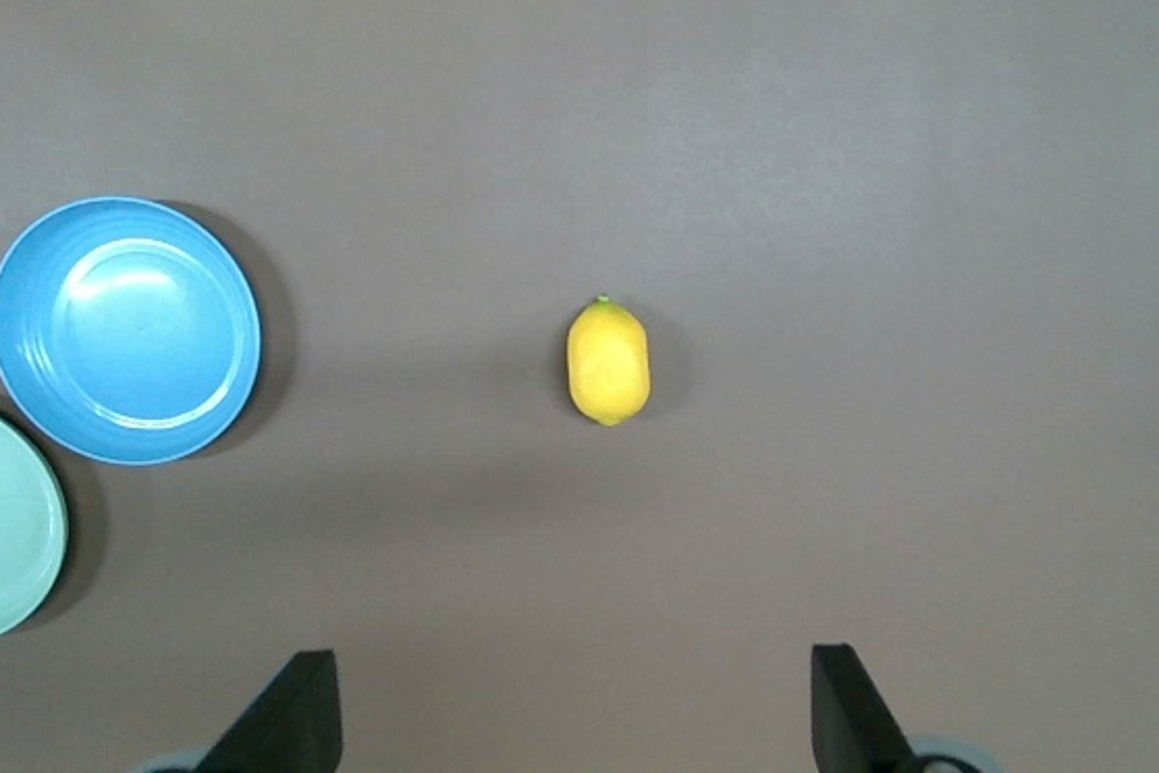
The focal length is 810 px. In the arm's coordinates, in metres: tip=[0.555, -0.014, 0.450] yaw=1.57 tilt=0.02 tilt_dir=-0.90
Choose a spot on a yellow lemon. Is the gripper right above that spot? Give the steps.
Yellow lemon: at (605, 362)
Spot straight below the gripper: (620, 376)
Error right in the image: about -0.010 m
Error up in the image: about 0.009 m
Image right, in the arm's axes = (cos(yaw), sin(yaw)) = (cos(1.57), sin(1.57)) = (0.001, 1.000)
Image up, in the arm's axes = (-sin(yaw), cos(yaw)) = (-1.000, 0.001)
Move = error right * image right + error up * image up = -0.010 * (0.001, 1.000) + 0.009 * (-1.000, 0.001) = (-0.009, -0.010) m
Target = tip + move = (0.555, -0.014) + (-0.009, -0.010) = (0.546, -0.024) m
Length of the move = sqrt((-0.009)^2 + (-0.010)^2) = 0.013 m
Lined up (within 0.02 m)? 0.013 < 0.02, so yes
